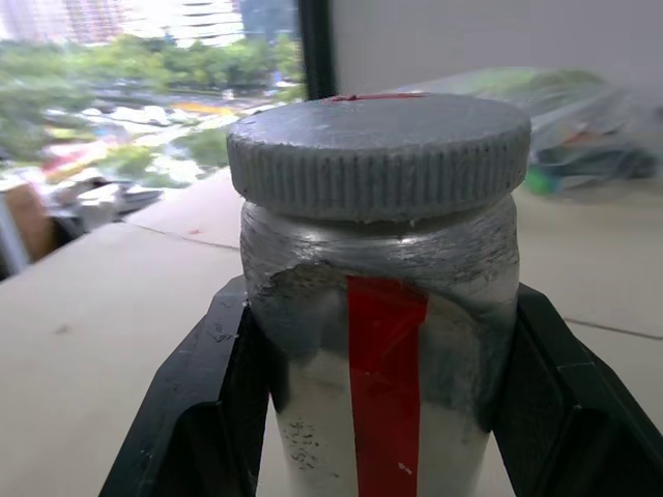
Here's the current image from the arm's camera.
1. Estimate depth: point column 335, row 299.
Around 6.2 cm.
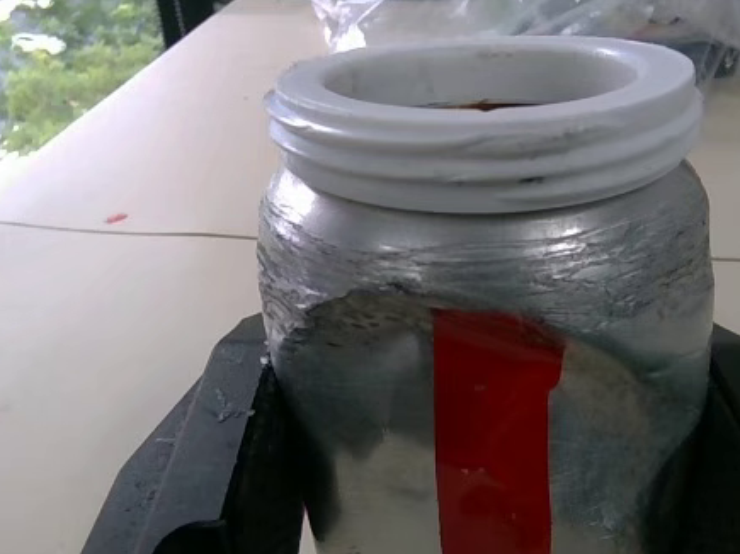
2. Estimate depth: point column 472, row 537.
Around 6.7 cm.
